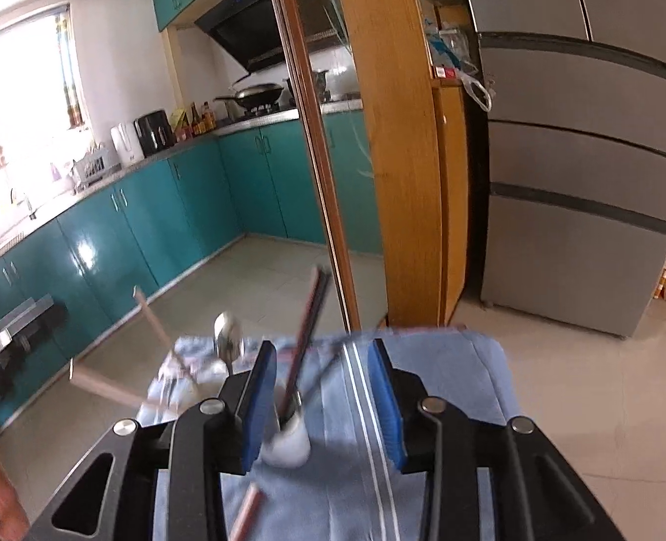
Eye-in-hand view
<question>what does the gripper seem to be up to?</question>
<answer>handling sticks or utensils around a white container</answer>
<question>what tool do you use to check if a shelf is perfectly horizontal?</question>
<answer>a spirit level</answer>
<question>dist the cloth near [362, 503] to the point near [287, 442]? Tell me briefly.</question>
<answer>roughly 0.11 m</answer>
<question>So how far is point [398, 325] from point [120, 274]? Tell me briefly.</question>
<answer>I'd say 1.47 m.</answer>
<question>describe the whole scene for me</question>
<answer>it's a kitchen with teal cabinets along the left, a wok on the stove and a large silver fridge on the right. in front, a two-jawed gripper hovers over a surface covered in blue cloth, with a spoon and some sticks by a small white container. bright light comes in through a window on the left.</answer>
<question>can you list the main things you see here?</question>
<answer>a black and blue gripper, a blue cloth with white stripes, a spoon, some sticks, a small white container, teal cabinets, a wok and a big silver fridge.</answer>
<question>Taking depth into account, what's the distance between point [347, 198] and the point near [309, 326]? Tell me briefly.</question>
<answer>They're about 1.25 m apart.</answer>
<question>How far is point [117, 216] from where the picture was taken? Tell me briefly.</question>
<answer>Point [117, 216] sits about 1.32 m away.</answer>
